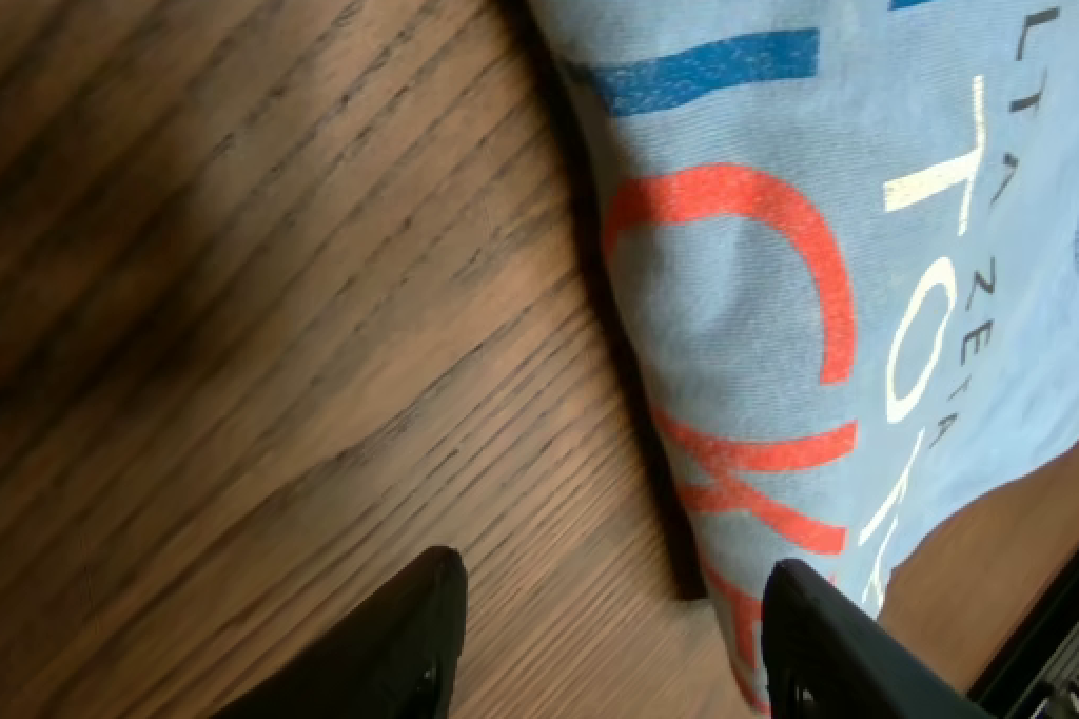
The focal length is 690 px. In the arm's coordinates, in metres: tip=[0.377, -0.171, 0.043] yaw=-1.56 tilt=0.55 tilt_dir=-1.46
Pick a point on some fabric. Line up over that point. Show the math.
Fabric: pixel (892, 131)
Going straight down, the gripper lands at: (478, 417)
Error right in the image: about 0.068 m
Error up in the image: about 0.055 m
Image right, in the arm's axes = (cos(yaw), sin(yaw)) = (cos(-1.56), sin(-1.56)) = (0.011, -1.000)
Image up, in the arm's axes = (-sin(yaw), cos(yaw)) = (1.000, 0.011)
Move = error right * image right + error up * image up = 0.068 * (0.011, -1.000) + 0.055 * (1.000, 0.011) = (0.056, -0.067) m
Target = tip + move = (0.377, -0.171) + (0.056, -0.067) = (0.433, -0.238) m
Length of the move = sqrt(0.056^2 + (-0.067)^2) = 0.087 m
Already lined up (within 0.02 m)? 0.087 >= 0.02, so no
